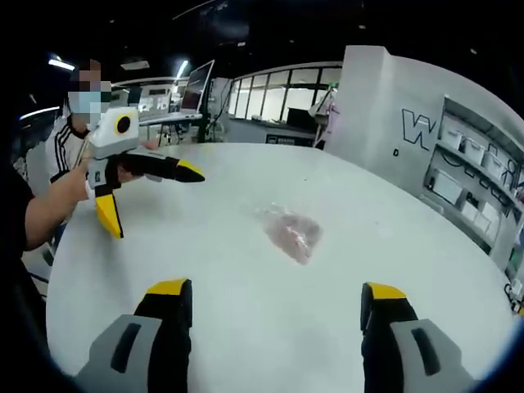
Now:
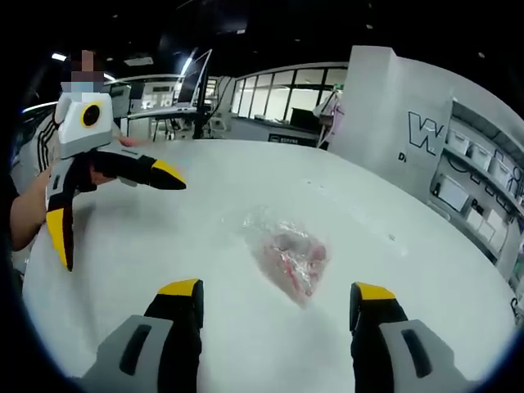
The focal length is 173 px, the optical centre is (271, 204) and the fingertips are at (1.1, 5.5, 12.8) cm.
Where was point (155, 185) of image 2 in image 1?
[180, 179]
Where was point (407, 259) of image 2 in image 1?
[400, 249]
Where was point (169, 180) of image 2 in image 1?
[192, 175]
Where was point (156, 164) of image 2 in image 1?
[180, 162]
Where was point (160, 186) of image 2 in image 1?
[184, 180]
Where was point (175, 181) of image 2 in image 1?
[197, 176]
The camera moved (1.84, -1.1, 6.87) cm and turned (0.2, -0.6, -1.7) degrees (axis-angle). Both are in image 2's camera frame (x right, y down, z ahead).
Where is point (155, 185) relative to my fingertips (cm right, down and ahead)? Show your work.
Same point in image 1: (180, 179)
Lens distortion: too large to triangulate
Depth by eye: about 17.6 cm
Right of the camera: about -14.0 cm
Down from the camera: about -2.3 cm
From the fingertips = (right, down, depth) - fingertips = (-14.0, -2.3, 17.6) - (1.1, 5.5, 12.8) = (-15.1, -7.8, 4.8) cm
Between the fingers? no
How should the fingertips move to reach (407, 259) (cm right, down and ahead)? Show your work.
Same point in image 1: (400, 249)
Lens distortion: too large to triangulate
Depth by eye: about 22.4 cm
Right of the camera: about 24.0 cm
Down from the camera: about 9.7 cm
From the fingertips = (right, down, depth) - fingertips = (24.0, 9.7, 22.4) - (1.1, 5.5, 12.8) = (22.9, 4.2, 9.6) cm
Between the fingers? no
